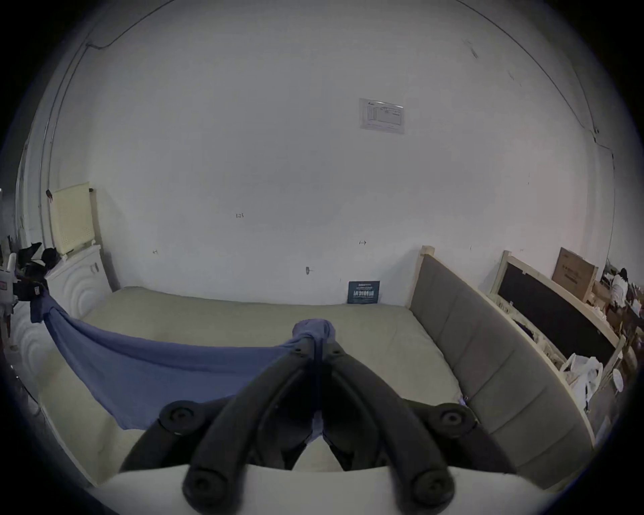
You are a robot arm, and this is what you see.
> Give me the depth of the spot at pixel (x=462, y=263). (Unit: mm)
Roughly 968 millimetres from the viewpoint.
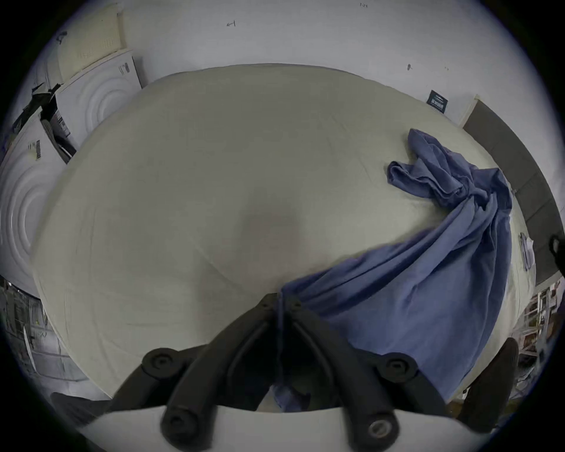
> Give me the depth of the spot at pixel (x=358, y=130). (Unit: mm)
Roughly 212 millimetres from the viewpoint.
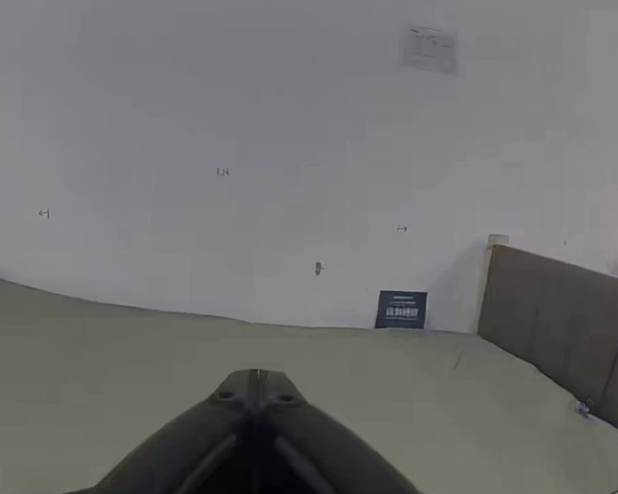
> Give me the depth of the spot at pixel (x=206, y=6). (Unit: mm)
Roughly 1091 millimetres from the viewpoint.
